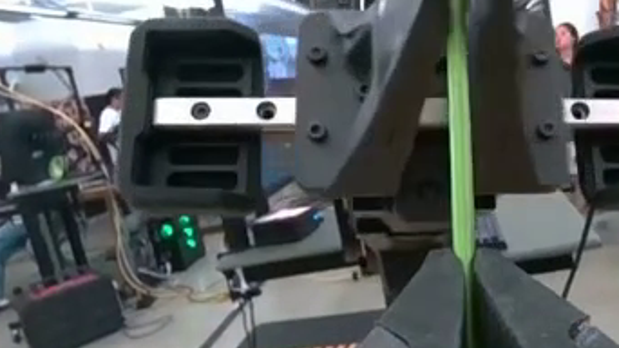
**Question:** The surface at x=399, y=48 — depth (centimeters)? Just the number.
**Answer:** 12.6

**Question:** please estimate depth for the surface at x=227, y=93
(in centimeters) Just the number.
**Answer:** 20.3

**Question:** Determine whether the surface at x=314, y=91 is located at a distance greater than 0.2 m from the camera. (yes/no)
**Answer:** no

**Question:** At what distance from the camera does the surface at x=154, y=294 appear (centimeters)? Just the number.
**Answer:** 434.2

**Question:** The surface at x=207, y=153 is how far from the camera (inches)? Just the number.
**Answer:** 7.7

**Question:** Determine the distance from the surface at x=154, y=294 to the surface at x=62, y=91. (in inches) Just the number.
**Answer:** 76.7

